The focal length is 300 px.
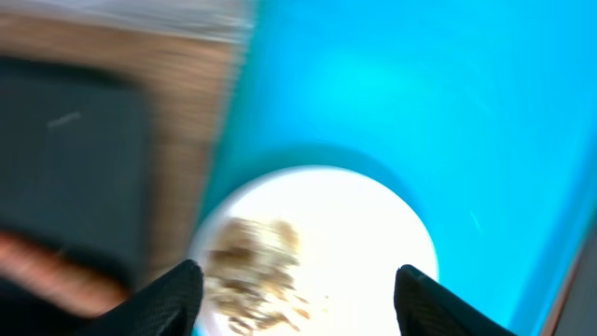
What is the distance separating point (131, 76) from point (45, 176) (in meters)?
0.095

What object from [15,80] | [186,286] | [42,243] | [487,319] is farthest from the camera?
[42,243]

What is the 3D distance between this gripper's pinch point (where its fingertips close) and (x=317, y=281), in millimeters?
155

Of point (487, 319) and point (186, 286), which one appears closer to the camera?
point (487, 319)

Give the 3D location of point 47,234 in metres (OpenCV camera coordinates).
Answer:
(-0.186, 0.048, 0.222)

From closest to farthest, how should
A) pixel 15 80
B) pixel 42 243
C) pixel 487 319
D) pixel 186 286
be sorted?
1. pixel 487 319
2. pixel 186 286
3. pixel 15 80
4. pixel 42 243

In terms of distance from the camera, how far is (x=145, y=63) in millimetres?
210

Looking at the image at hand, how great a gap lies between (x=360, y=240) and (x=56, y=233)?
22.9 centimetres

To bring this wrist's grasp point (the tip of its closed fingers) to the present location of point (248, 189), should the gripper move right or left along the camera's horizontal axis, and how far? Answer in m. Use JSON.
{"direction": "left", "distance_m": 0.036}

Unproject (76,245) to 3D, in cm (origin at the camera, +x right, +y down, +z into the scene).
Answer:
(-16.7, 5.7, 22.5)

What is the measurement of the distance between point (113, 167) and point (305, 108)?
0.146 m

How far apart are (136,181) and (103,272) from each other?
77mm

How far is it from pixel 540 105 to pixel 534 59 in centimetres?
3.7

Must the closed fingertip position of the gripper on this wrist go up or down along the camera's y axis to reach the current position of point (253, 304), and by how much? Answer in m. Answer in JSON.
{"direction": "down", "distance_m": 0.072}

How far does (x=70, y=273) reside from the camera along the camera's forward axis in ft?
0.741

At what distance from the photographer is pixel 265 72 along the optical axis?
0.217m

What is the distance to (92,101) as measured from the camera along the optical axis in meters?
0.209

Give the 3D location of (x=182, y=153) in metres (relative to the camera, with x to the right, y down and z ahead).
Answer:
(-0.086, -0.012, 0.223)

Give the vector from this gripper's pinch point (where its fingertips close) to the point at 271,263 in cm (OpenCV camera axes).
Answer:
(-2.0, 3.8, 13.6)

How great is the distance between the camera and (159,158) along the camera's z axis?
0.727ft

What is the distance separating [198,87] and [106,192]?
4.03 inches

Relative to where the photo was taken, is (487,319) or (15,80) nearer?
(487,319)

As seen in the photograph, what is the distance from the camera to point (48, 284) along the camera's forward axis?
0.225 m

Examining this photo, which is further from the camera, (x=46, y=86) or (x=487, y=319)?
(x=46, y=86)

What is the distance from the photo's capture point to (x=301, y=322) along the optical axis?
0.810 ft

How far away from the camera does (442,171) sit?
9.56 inches

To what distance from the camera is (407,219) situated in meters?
0.237
